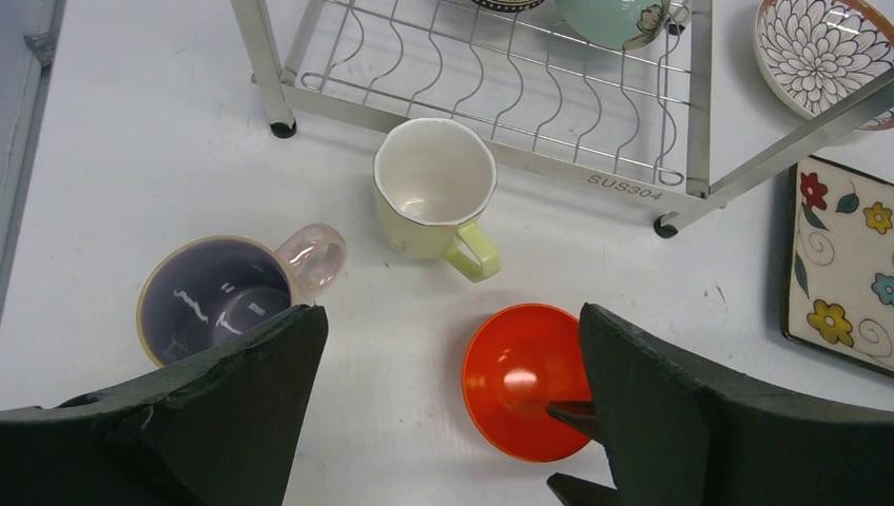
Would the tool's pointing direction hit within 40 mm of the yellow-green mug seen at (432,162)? no
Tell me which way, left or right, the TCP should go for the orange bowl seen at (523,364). right
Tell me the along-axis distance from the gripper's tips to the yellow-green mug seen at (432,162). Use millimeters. 207 mm
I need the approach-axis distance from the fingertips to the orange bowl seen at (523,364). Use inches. 3.3 in
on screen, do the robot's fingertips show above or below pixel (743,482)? above
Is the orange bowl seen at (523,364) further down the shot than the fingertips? yes
